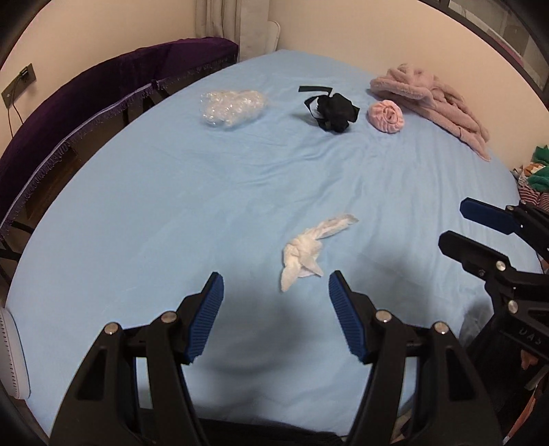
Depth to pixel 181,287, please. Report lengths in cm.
23.7 centimetres
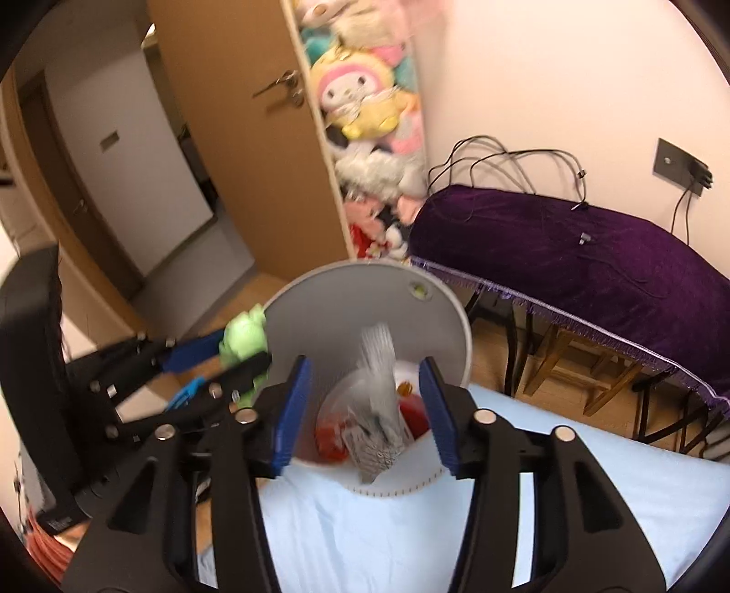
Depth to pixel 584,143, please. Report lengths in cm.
41.7 centimetres
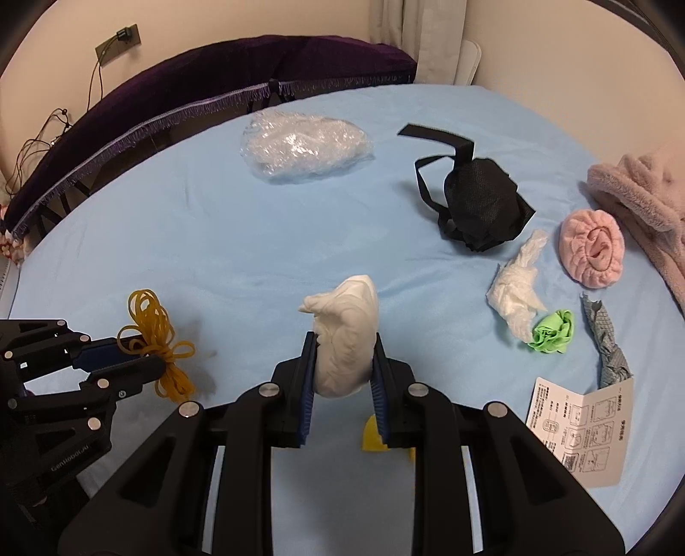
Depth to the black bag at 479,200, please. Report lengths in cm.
17.4 centimetres
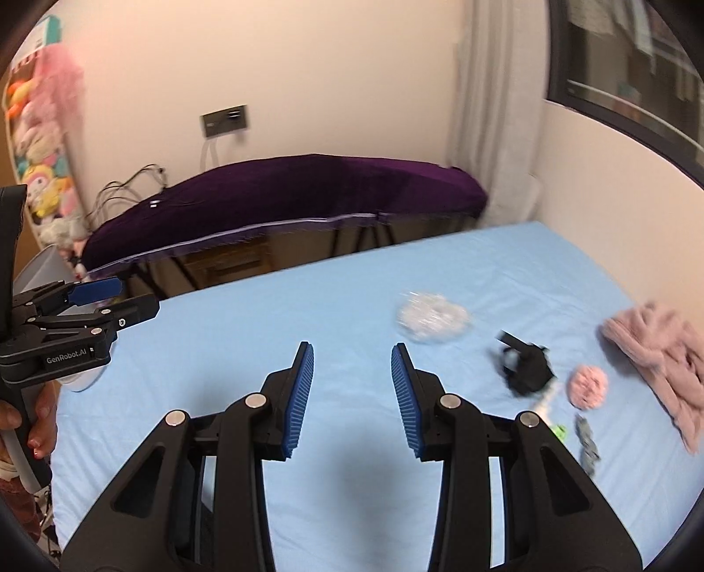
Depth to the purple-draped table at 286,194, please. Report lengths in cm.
74.7 centimetres
